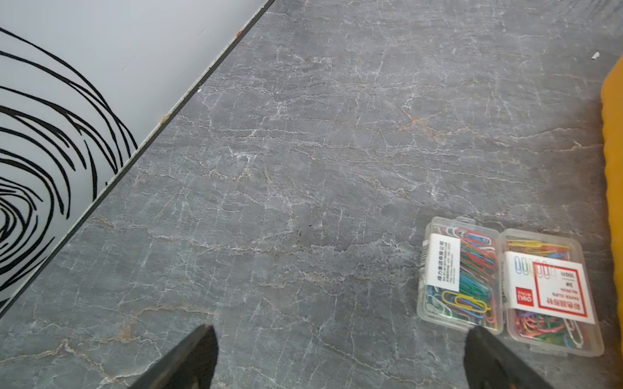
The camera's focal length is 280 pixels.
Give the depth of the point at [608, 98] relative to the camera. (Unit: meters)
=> 0.224
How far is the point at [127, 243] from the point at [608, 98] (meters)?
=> 0.457
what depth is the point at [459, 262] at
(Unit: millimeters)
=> 185
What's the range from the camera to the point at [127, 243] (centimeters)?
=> 26.7
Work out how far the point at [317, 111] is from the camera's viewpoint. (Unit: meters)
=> 0.303
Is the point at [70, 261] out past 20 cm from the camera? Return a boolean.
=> true
